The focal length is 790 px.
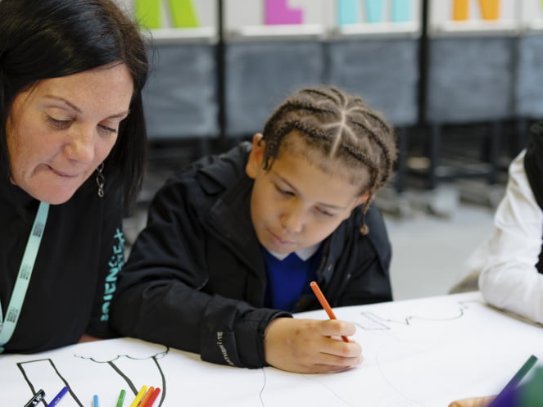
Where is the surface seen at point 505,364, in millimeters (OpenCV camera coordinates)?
(336, 233, 1203)

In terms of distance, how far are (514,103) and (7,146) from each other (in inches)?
172

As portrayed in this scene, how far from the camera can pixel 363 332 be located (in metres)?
1.28

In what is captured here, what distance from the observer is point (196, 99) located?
4.19m

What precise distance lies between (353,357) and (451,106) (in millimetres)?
3908

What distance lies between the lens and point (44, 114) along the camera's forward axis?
1024mm

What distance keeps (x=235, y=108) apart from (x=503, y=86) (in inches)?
67.7

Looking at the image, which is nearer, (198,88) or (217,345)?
(217,345)

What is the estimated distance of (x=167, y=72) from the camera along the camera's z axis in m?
4.11

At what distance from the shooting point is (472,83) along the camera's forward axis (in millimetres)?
4862

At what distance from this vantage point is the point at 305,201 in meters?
1.35

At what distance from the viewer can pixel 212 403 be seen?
3.33 ft

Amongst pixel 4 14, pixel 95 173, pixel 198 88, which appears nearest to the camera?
pixel 4 14

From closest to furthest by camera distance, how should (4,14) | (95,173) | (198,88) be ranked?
1. (4,14)
2. (95,173)
3. (198,88)

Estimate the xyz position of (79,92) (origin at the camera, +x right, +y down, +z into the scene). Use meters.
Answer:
(-0.25, -0.15, 1.02)

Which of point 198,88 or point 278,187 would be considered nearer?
point 278,187

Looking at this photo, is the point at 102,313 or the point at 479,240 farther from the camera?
the point at 479,240

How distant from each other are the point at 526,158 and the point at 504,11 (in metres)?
3.54

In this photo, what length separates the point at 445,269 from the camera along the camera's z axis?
12.4ft

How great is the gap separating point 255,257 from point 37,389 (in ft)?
1.68

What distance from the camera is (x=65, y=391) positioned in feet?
3.33

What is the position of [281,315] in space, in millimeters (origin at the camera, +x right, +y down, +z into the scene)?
(13, 169, 1208)

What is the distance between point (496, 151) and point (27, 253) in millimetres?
4364
